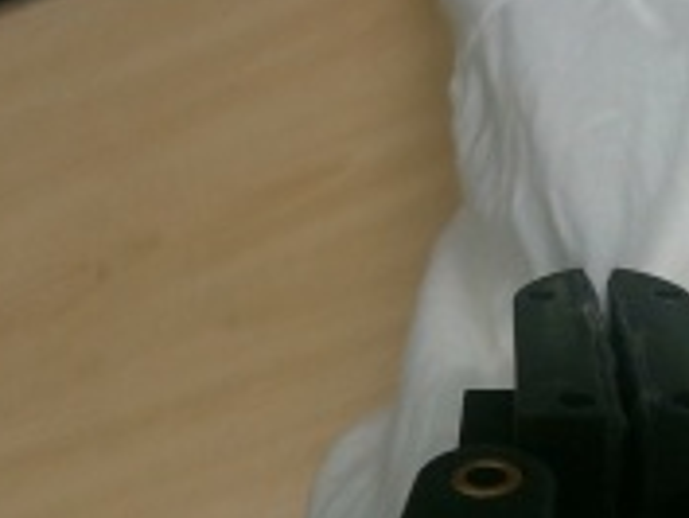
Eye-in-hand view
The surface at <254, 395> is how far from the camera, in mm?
264 millimetres from the camera.
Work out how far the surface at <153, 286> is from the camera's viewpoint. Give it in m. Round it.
It's roughly 0.31 metres from the lens.
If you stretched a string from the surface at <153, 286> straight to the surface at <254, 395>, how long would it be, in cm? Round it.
Estimated: 7 centimetres.
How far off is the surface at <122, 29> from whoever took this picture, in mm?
That's 429 millimetres.
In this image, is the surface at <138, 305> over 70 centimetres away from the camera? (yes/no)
no
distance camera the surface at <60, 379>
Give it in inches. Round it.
It's 12 inches away.
